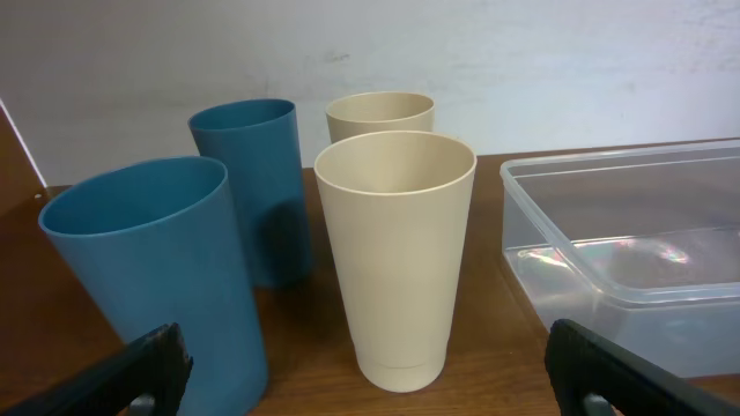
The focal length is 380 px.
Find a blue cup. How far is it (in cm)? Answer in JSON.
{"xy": [245, 131], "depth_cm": 28.2}
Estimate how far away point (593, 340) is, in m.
0.079
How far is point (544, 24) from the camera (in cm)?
53.3
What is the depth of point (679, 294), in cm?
21.3
